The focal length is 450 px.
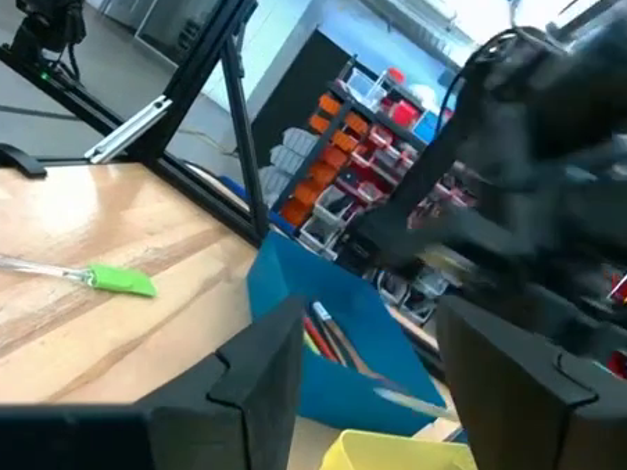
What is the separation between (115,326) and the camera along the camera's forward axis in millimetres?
363

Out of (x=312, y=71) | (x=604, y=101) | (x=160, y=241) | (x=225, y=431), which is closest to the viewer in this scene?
(x=225, y=431)

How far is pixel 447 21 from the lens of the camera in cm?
384.1

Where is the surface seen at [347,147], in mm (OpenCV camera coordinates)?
(184, -470, 2418)

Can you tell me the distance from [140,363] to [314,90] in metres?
3.621

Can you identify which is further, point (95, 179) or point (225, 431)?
point (95, 179)

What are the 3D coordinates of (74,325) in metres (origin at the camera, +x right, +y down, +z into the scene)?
(-0.179, 0.067, 0.338)

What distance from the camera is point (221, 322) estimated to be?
0.464 metres

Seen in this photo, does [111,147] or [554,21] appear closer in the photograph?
[111,147]

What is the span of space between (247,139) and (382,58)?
373.7 centimetres

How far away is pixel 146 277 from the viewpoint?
44.1 centimetres

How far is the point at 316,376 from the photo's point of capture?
0.387m

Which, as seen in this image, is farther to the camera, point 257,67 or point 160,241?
point 257,67

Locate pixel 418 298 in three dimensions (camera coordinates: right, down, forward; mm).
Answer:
(541, 330, 2301)

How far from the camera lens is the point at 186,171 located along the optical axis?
28.95 inches

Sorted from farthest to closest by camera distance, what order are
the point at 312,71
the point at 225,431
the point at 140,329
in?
the point at 312,71 > the point at 140,329 > the point at 225,431

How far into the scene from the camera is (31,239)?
0.391 meters

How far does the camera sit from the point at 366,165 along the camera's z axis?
91.56 inches

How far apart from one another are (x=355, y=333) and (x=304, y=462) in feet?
0.880

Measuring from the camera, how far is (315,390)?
0.394 meters

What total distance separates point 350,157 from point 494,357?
93.39 inches

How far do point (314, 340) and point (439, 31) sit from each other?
403.9 centimetres

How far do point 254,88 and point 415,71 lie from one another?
146.5 centimetres
